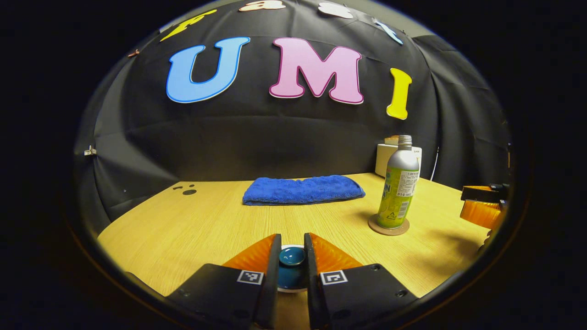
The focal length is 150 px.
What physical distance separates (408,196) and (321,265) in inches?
8.49

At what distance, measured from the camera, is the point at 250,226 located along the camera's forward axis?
26.8 centimetres

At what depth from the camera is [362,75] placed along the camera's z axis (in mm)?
428

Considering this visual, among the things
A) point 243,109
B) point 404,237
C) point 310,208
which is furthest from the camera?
point 243,109

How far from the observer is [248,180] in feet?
1.80

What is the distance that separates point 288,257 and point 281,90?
1.631 feet

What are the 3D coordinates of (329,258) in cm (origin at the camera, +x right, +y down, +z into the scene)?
(2.5, 7.0, 8.1)

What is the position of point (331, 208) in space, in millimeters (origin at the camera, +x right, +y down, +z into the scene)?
(94, 108, 333)

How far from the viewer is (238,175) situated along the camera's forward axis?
0.53 m

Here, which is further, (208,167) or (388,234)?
(208,167)

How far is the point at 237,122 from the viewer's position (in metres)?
0.45

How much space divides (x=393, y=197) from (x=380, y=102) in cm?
50.7

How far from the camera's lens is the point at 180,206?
12.51 inches

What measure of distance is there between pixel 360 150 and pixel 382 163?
5.03 inches

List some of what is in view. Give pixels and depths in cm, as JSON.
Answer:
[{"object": "teal teacup lid", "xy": [291, 258], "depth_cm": 9.7}, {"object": "folded blue towel", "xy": [302, 189], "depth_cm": 41.2}, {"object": "wooden table", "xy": [192, 224], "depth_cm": 24.4}]

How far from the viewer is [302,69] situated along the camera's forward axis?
0.40 m

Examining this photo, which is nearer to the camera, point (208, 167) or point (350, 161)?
point (208, 167)

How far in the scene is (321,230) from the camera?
0.25 meters
